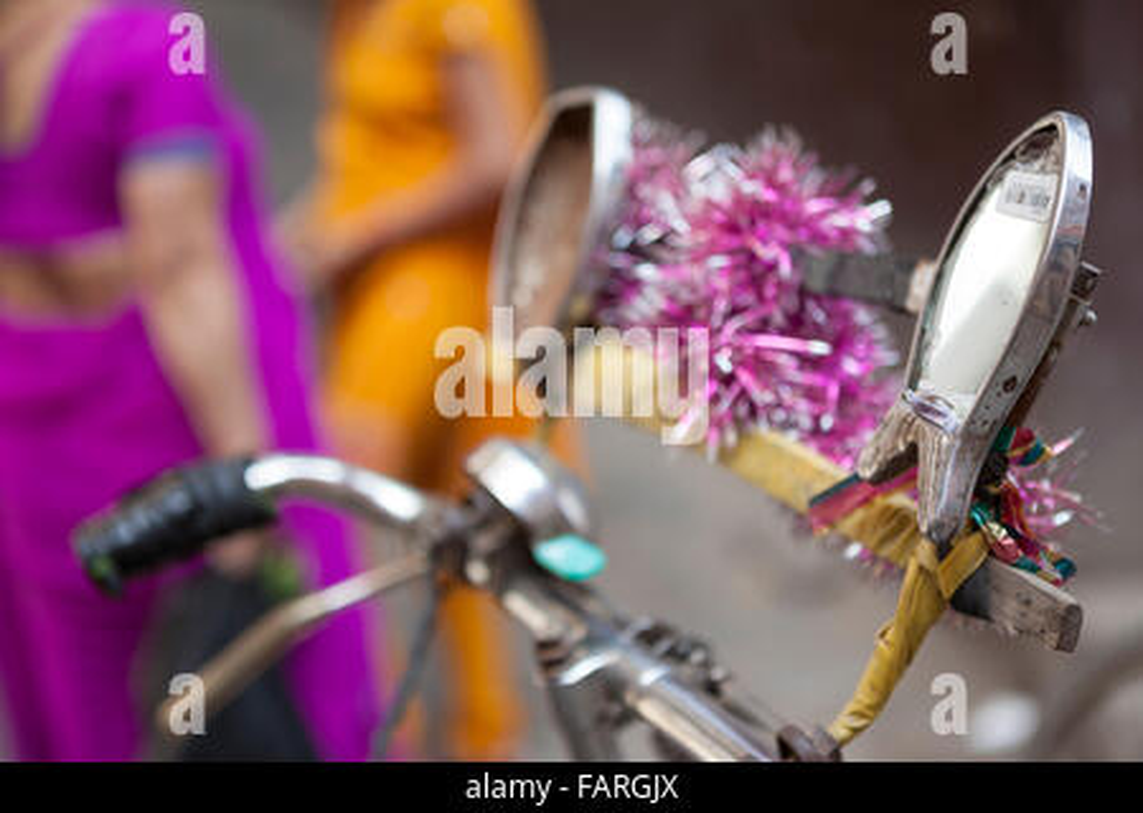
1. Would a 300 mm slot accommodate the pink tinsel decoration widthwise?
Yep
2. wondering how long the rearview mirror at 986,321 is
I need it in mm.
159 mm
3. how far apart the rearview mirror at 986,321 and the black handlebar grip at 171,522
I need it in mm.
477 mm
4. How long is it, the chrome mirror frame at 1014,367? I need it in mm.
156 mm
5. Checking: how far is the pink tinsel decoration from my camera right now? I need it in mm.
1000 mm
